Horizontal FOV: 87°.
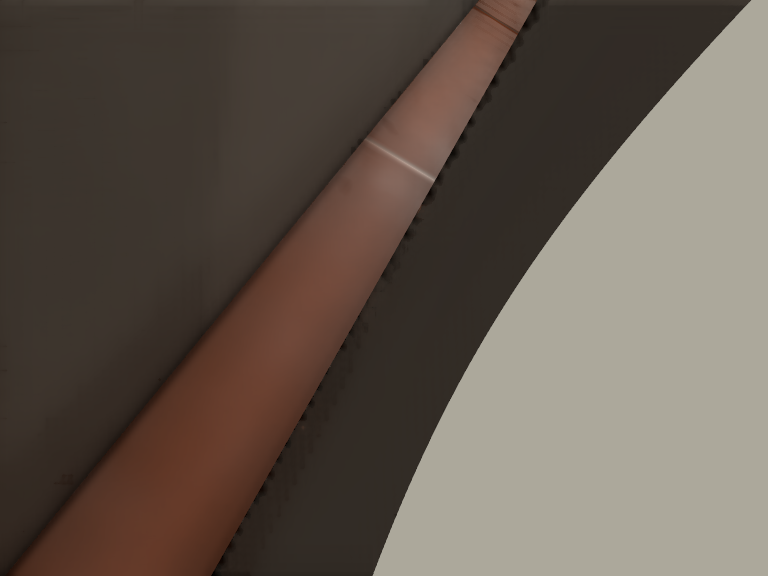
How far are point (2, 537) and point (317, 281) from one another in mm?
204

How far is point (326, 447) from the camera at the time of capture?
5.3 centimetres

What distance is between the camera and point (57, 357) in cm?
13.1

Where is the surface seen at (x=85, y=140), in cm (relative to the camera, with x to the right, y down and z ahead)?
(-7.0, -3.5, 9.5)

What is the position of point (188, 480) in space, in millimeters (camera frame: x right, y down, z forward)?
(-106, 104, 220)

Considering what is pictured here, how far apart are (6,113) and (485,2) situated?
2.462ft

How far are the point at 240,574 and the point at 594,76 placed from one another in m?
0.082

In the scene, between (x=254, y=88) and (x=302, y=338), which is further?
(x=302, y=338)

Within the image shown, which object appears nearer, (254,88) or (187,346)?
(254,88)

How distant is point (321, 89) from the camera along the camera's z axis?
0.219 meters

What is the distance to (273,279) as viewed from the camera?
29.5cm

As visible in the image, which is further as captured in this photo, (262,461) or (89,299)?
(262,461)

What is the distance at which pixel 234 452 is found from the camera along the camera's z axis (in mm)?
234

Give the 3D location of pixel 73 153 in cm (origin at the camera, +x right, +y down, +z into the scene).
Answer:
(-7.2, -3.1, 9.4)

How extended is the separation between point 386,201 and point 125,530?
29.0 cm

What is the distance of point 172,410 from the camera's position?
0.768 feet

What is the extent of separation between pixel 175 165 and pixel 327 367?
173 mm

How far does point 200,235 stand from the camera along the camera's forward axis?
7.04 inches

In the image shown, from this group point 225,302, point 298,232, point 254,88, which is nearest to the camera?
point 254,88

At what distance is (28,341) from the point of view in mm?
114

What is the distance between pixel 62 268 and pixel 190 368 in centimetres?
15.0

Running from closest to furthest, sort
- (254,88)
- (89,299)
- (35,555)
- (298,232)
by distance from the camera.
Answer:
(89,299)
(254,88)
(35,555)
(298,232)

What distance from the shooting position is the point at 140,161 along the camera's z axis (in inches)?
4.60
